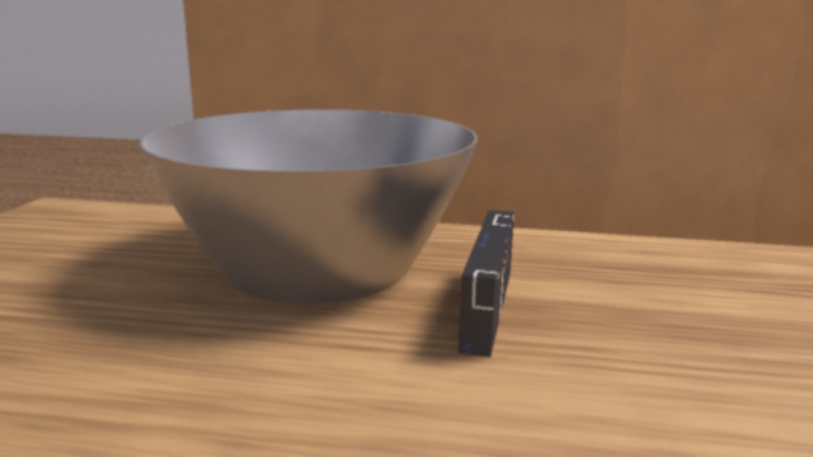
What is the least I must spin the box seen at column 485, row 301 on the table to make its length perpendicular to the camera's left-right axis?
around 13 degrees
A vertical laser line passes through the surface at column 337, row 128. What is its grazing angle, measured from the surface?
around 20 degrees
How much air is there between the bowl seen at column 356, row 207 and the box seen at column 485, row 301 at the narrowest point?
around 3 centimetres
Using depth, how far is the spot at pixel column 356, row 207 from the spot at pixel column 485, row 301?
around 9 centimetres
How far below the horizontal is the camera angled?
around 18 degrees
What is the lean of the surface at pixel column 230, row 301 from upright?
around 90 degrees
